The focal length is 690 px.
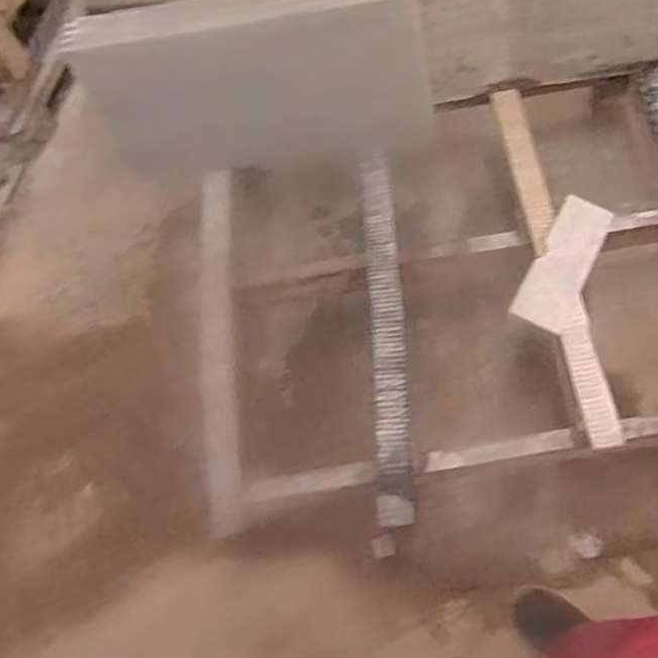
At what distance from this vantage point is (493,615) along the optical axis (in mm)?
1158

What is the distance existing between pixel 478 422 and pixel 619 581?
1.262ft

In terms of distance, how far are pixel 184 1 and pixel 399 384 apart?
766 millimetres

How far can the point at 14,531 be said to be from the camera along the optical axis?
4.706 feet

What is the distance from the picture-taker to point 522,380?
1.340 m

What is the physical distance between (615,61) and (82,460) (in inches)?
53.26

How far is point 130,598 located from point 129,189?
89.2 cm

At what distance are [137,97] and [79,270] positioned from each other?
1.508ft

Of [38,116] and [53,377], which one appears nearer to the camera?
[53,377]

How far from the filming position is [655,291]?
4.413 feet

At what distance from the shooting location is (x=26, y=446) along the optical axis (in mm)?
1512

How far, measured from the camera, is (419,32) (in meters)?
1.325

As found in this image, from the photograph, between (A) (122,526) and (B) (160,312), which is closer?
(A) (122,526)

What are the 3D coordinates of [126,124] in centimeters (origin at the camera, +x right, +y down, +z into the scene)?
(-35.5, -38.1, 138.7)

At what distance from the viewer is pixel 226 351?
4.245 ft

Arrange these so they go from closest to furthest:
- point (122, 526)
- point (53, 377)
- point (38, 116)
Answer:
1. point (122, 526)
2. point (53, 377)
3. point (38, 116)

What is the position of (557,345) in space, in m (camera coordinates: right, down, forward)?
(0.402, 0.029, 1.152)

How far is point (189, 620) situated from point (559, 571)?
0.666m

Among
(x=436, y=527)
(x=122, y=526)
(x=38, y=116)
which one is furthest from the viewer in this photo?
(x=38, y=116)

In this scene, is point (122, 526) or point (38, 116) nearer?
point (122, 526)

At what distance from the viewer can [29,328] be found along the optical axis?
1.606m

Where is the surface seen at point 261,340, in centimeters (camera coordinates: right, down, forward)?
(-11.2, 2.2, 138.0)

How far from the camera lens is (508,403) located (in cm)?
133.6
